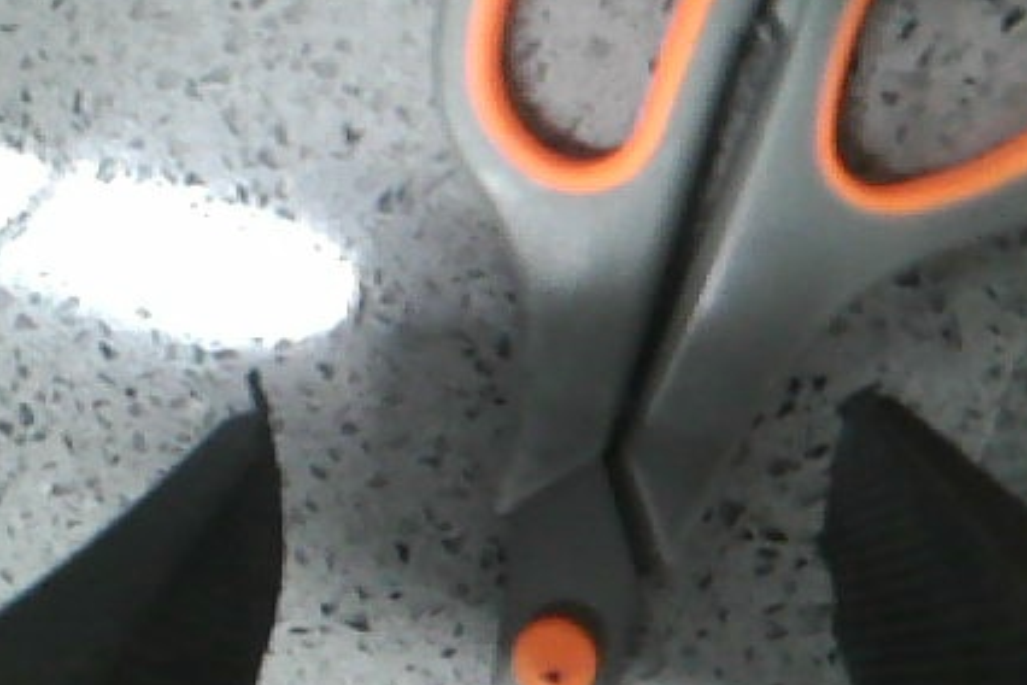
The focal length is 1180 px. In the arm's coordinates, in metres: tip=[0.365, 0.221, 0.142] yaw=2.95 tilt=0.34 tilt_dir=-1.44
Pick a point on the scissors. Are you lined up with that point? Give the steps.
Scissors: at (661, 336)
Spot straight below the gripper: (587, 448)
Gap right in the image ≈ 0.009 m
Gap up in the image ≈ 0.012 m
Image right, in the arm's axes = (cos(yaw), sin(yaw)) = (cos(2.95), sin(2.95)) = (-0.982, 0.190)
Image up, in the arm's axes = (-sin(yaw), cos(yaw)) = (-0.190, -0.982)
Move = gap right · image right + gap up · image up = 0.009 · (-0.982, 0.190) + 0.012 · (-0.190, -0.982) = (-0.011, -0.010) m
New position = tip + move = (0.365, 0.221) + (-0.011, -0.010) = (0.354, 0.211) m
Length of the move = √((-0.011)² + (-0.010)²) = 0.015 m
Lined up (within 0.02 m)? 0.015 < 0.02, so yes
